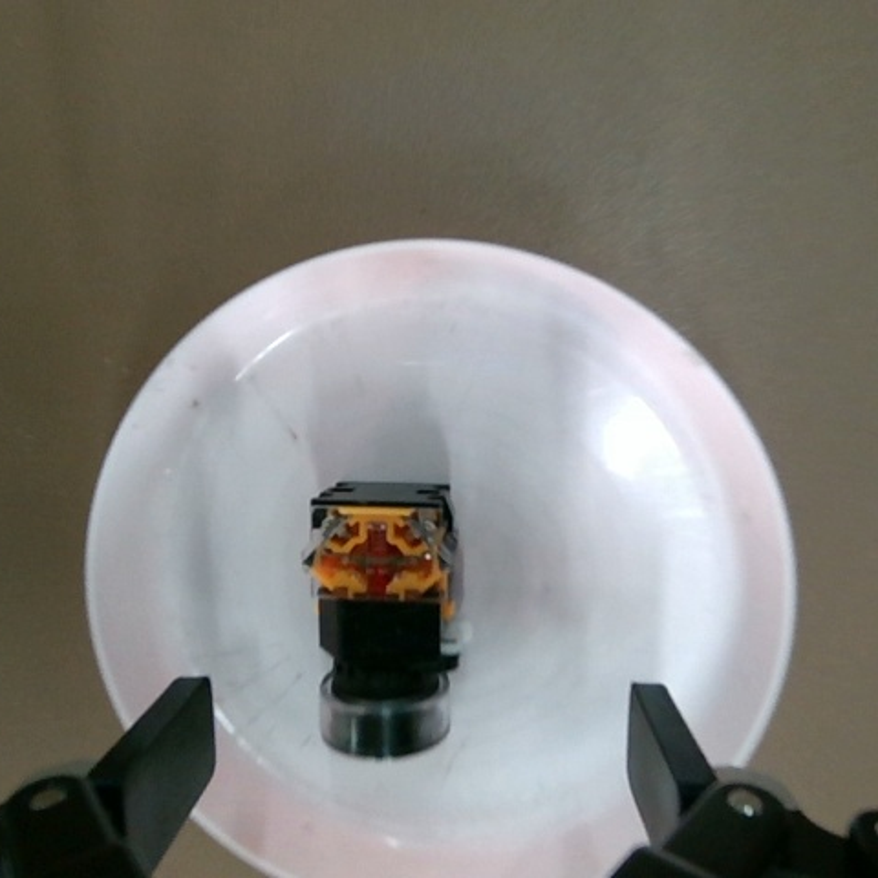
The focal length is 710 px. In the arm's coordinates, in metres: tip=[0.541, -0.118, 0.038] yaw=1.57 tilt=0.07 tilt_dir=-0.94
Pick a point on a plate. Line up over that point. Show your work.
Plate: pixel (489, 370)
Going straight down, the gripper lands at: (434, 670)
Error right in the picture ≈ 0.014 m
Error up in the picture ≈ 0.073 m
Picture right, in the arm's axes = (cos(yaw), sin(yaw)) = (cos(1.57), sin(1.57)) = (0.001, 1.000)
Picture up, in the arm's axes = (-sin(yaw), cos(yaw)) = (-1.000, 0.001)
Move = error right × picture right + error up × picture up = 0.014 × (0.001, 1.000) + 0.073 × (-1.000, 0.001) = (-0.073, 0.014) m
Goal = tip + move = (0.541, -0.118) + (-0.073, 0.014) = (0.468, -0.104) m
Length of the move = √((-0.073)² + 0.014²) = 0.074 m
Lined up before the move (within 0.02 m)? 0.074 ≥ 0.02, so no
